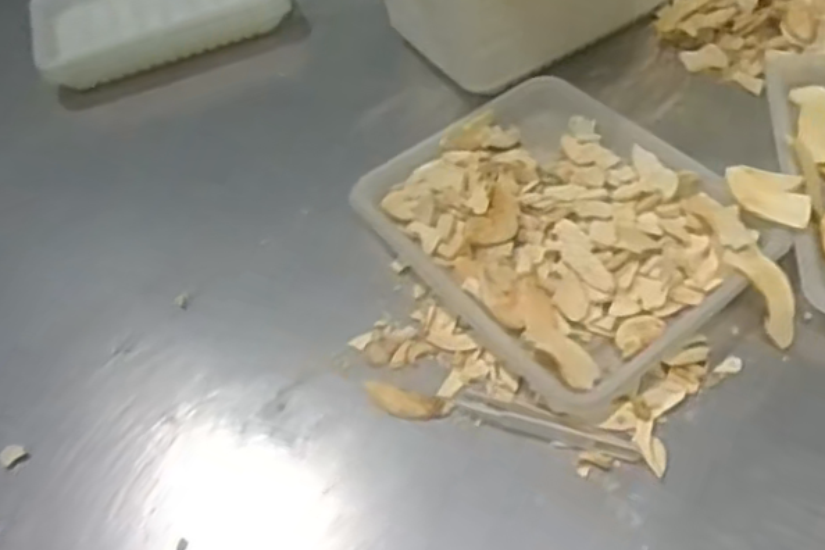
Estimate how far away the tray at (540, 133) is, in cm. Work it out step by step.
Endpoints: (464, 118), (681, 349)
Real size ≈ 22.7 cm
Apparent size = sqrt((681 - 464)^2 + (349 - 118)^2) = 317 px
Focal length ≈ 830 px
Distance from the camera = focal length * real size / apparent size = 830 * 22.7 / 317 = 59.4 cm
